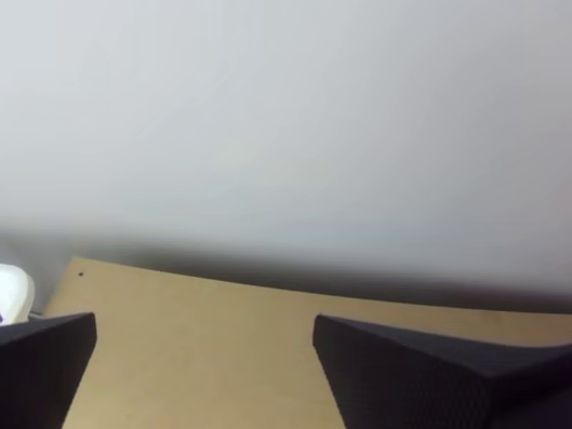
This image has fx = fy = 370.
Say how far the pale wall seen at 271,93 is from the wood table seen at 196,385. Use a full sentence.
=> Measured point to point, the pale wall seen at 271,93 and the wood table seen at 196,385 are 33.5 centimeters apart.
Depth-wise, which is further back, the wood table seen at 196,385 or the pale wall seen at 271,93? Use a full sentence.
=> Checking the wood table seen at 196,385 against the pale wall seen at 271,93, the farther from the camera turns out to be the pale wall.
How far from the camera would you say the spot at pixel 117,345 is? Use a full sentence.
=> The spot at pixel 117,345 appears at a camera distance of 35.9 centimeters.
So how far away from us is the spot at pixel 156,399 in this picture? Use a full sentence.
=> The depth of the spot at pixel 156,399 is 32.3 centimeters.
